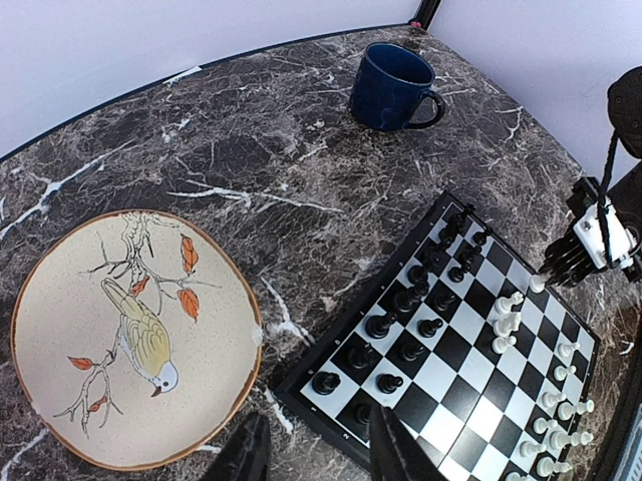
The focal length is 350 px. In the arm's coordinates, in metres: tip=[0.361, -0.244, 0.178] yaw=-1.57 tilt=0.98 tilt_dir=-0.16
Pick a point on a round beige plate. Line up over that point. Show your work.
Round beige plate: at (136, 326)
Where the gripper would land: (271, 426)
Error right in the picture ≈ -0.106 m
Error up in the picture ≈ 0.066 m
Picture right, in the arm's axes = (cos(yaw), sin(yaw)) = (cos(-1.57), sin(-1.57)) = (0.001, -1.000)
Picture up, in the arm's axes = (-sin(yaw), cos(yaw)) = (1.000, 0.001)
Move = error right × picture right + error up × picture up = -0.106 × (0.001, -1.000) + 0.066 × (1.000, 0.001) = (0.066, 0.106) m
New position = tip + move = (0.361, -0.244) + (0.066, 0.106) = (0.427, -0.138) m
Length of the move = √(0.066² + 0.106²) = 0.125 m
Lined up to begin with (within 0.02 m)? 0.125 ≥ 0.02, so no
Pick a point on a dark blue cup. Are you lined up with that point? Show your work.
Dark blue cup: at (393, 82)
Where the gripper would land: (271, 426)
Error right in the picture ≈ 0.109 m
Error up in the picture ≈ 0.323 m
Picture right, in the arm's axes = (cos(yaw), sin(yaw)) = (cos(-1.57), sin(-1.57)) = (0.001, -1.000)
Picture up, in the arm's axes = (-sin(yaw), cos(yaw)) = (1.000, 0.001)
Move = error right × picture right + error up × picture up = 0.109 × (0.001, -1.000) + 0.323 × (1.000, 0.001) = (0.323, -0.109) m
New position = tip + move = (0.361, -0.244) + (0.323, -0.109) = (0.684, -0.353) m
Length of the move = √(0.323² + (-0.109)²) = 0.341 m
Lined up (within 0.02 m)? 0.341 ≥ 0.02, so no
